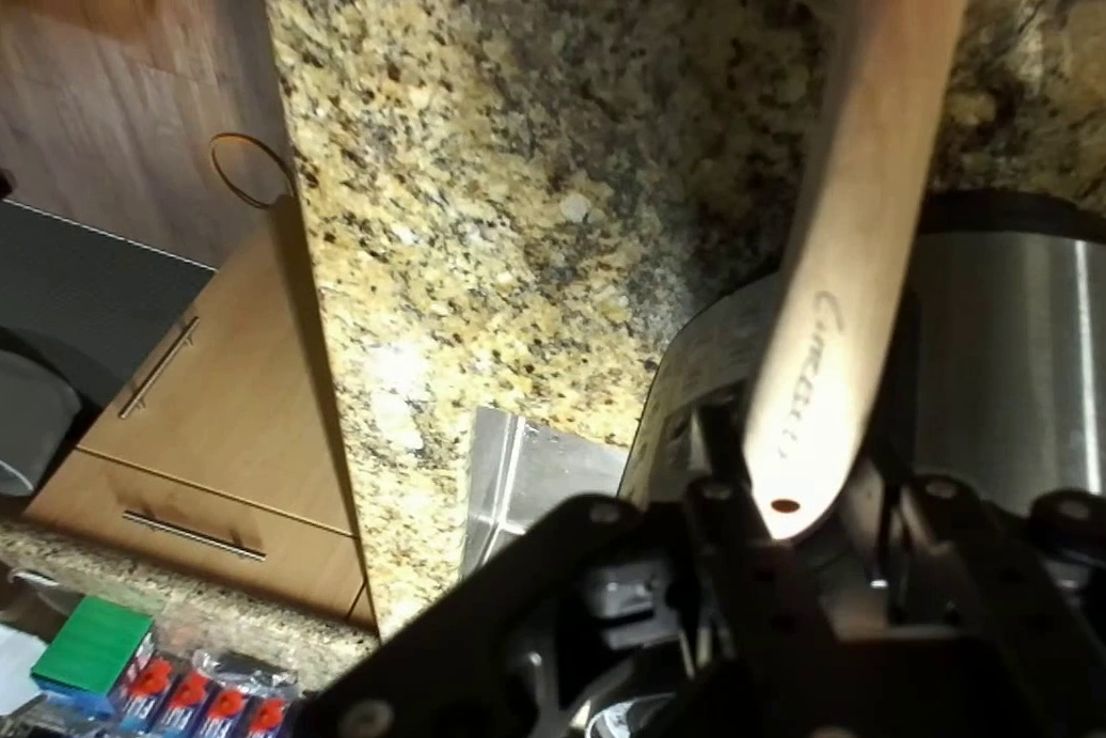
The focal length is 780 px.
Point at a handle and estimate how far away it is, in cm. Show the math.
Position in the image: (186, 334)
Edges: (123, 419), (199, 319)
Size in the image = sqrt((199 - 123)^2 + (419 - 319)^2) = 126 px
True size ≈ 20.0 cm
Depth = focal length * true size / size in the image = 780 * 20.0 / 126 = 123.8 cm
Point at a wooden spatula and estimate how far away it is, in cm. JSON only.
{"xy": [844, 263], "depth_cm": 14.9}
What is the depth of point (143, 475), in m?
1.146
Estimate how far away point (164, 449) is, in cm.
117.5
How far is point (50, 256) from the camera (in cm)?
204.4
